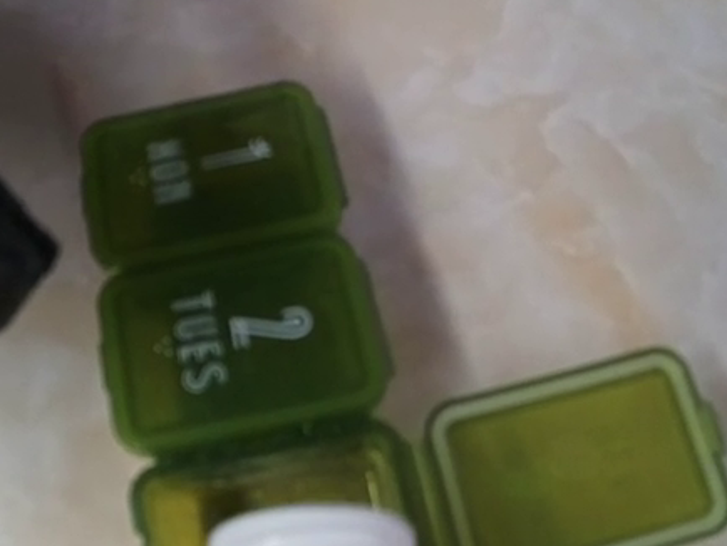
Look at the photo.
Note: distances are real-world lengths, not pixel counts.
Q: Work out how far the point at (163, 483) is from the point at (15, 416). Roughly is fine.
A: About 42 mm apart.
Q: Answer this for the image: the point at (635, 317) closer to the camera than the point at (453, 9)? Reply YES or NO.
A: YES
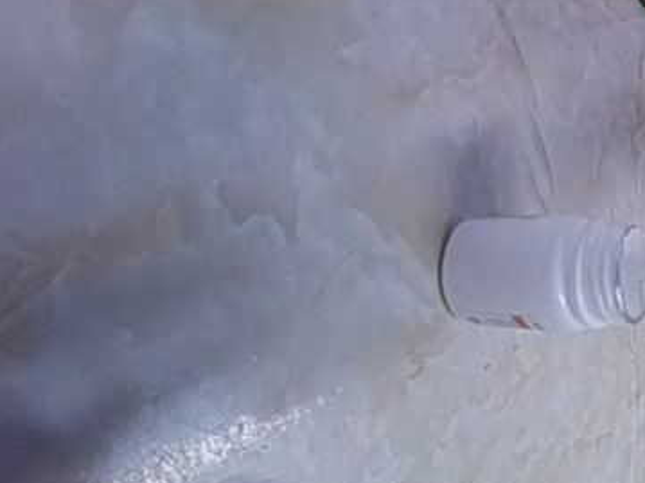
Q: Work out how far the point at (78, 112) is from the point at (362, 225). Roughly is fine.
A: About 78 mm apart.
Q: Answer this for the image: the point at (78, 112) closer to the camera than the point at (521, 281)? Reply YES or NO.
A: YES
